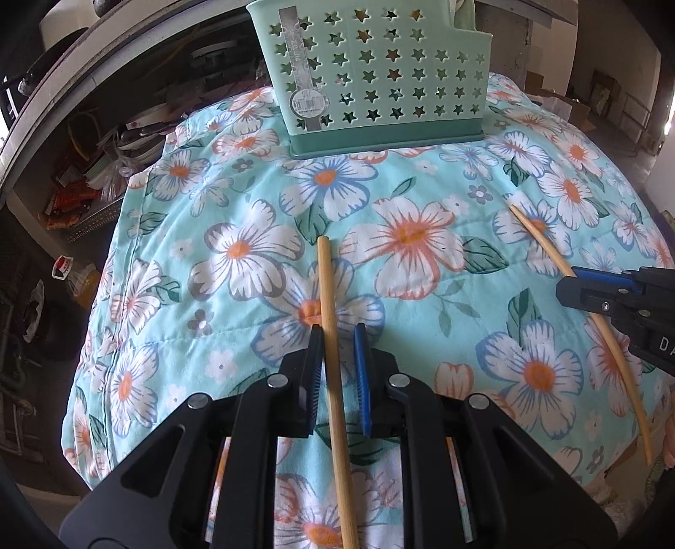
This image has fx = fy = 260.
camera range to the spot at <458, 173>: 16.4 cm
the mint star-punched plastic basket at pixel <371, 71> camera distance: 14.3 cm
range offset the spot at <290, 130> behind the spot at <396, 431>: 12.1 cm
the spot at <137, 255> depth estimate: 16.6 cm
